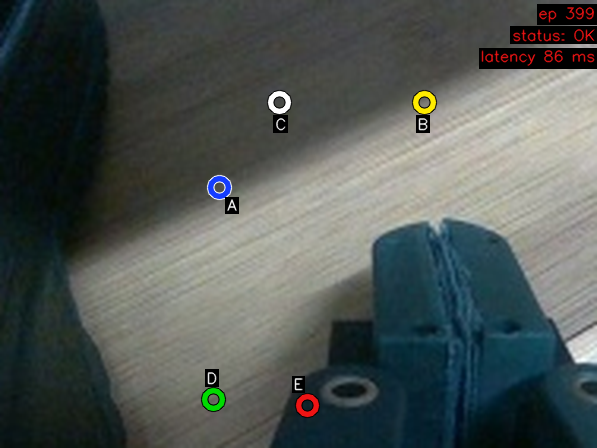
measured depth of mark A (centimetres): 13.8
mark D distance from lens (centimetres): 11.1
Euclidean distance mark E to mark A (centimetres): 7.4
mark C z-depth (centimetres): 14.9
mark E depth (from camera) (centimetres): 7.1
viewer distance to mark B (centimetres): 14.2
